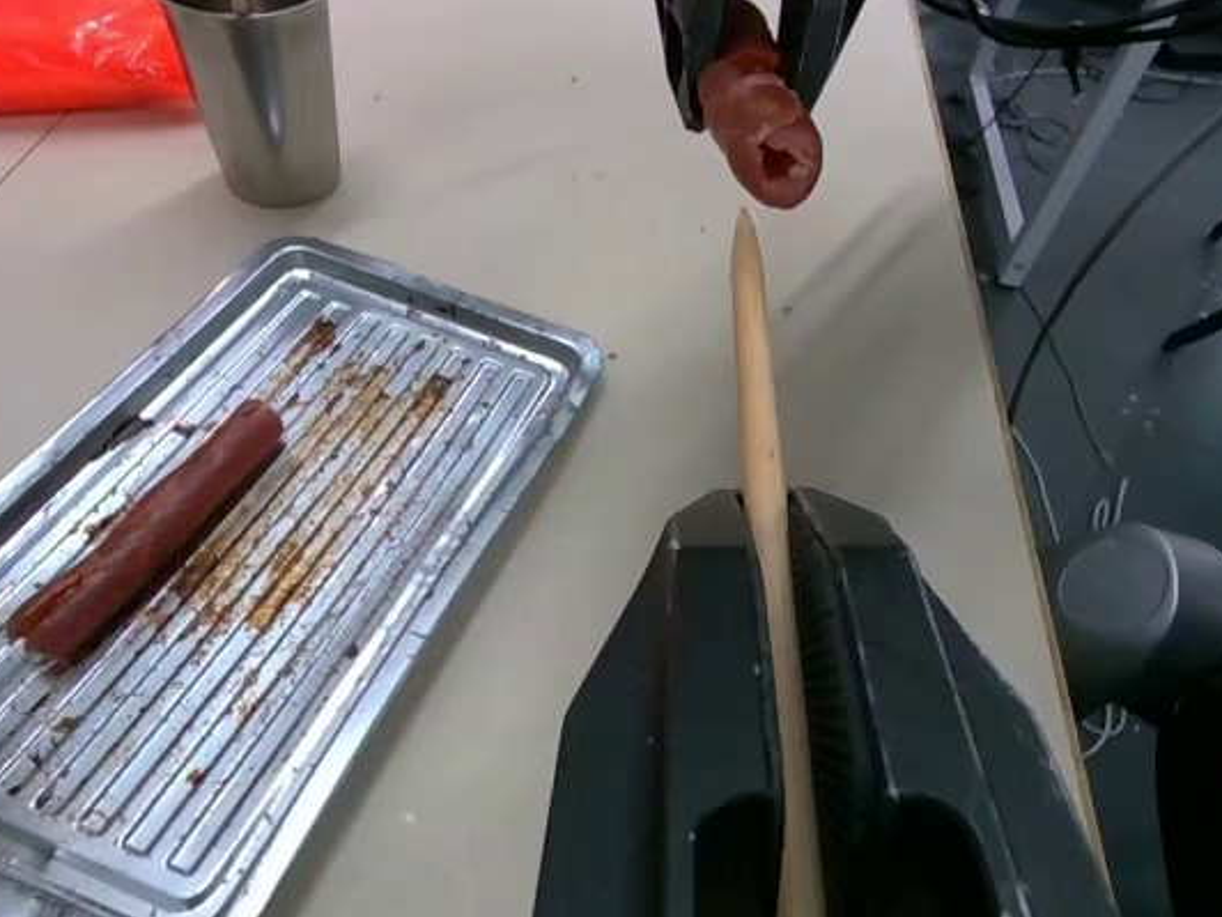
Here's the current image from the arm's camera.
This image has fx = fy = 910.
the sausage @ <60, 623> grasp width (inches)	0.7
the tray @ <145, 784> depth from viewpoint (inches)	8.7
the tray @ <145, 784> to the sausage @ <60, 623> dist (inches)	1.9
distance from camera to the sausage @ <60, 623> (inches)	9.2
